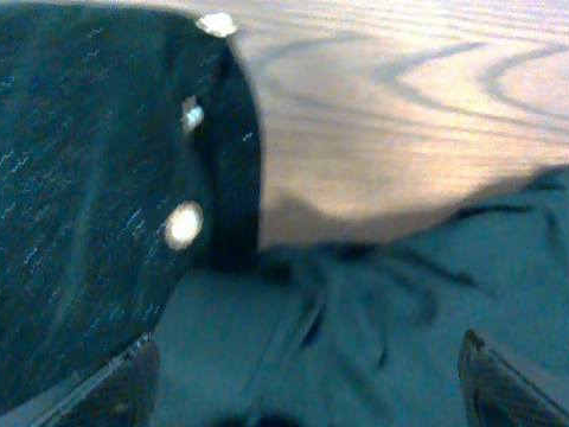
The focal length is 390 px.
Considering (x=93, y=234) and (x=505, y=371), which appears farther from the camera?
(x=93, y=234)

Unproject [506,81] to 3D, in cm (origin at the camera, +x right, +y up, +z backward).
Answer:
(19.4, 11.5, -32.5)

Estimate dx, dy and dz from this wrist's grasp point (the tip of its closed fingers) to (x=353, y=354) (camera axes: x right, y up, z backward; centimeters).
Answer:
(4.2, -5.8, -15.6)

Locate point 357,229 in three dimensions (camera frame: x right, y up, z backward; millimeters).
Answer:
(56, -12, -293)

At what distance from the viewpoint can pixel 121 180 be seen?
22.6 centimetres

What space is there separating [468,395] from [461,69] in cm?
31.2

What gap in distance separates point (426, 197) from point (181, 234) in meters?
0.189

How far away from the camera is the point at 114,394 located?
7.4 centimetres

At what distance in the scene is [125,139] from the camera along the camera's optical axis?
0.231 metres

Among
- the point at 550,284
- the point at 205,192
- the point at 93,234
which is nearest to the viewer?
the point at 93,234

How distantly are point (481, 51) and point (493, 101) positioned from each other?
49mm

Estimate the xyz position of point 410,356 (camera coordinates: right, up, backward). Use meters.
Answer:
(0.085, -0.096, -0.255)

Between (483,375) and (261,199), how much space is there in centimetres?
22.8

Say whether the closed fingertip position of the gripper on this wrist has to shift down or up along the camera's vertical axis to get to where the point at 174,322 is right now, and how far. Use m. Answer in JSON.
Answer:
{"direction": "down", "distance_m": 0.025}

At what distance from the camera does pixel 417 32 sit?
13.10 inches

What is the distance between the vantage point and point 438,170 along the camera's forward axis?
30.5 centimetres

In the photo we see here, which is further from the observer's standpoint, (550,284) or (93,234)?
(550,284)

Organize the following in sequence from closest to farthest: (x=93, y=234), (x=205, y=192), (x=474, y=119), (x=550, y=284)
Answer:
(x=93, y=234)
(x=205, y=192)
(x=550, y=284)
(x=474, y=119)

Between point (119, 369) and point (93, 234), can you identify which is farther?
point (93, 234)

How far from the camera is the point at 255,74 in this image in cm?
31.9

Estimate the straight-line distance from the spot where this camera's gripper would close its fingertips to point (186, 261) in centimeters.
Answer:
14.9

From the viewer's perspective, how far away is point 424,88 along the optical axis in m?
0.321

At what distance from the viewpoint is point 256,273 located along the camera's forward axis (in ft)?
0.883

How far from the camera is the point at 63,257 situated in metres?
0.227

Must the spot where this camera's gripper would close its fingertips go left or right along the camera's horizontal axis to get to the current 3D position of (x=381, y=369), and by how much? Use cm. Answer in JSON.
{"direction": "right", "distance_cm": 6.1}

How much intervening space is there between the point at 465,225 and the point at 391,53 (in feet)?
0.523

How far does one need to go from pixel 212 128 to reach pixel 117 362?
0.222 meters
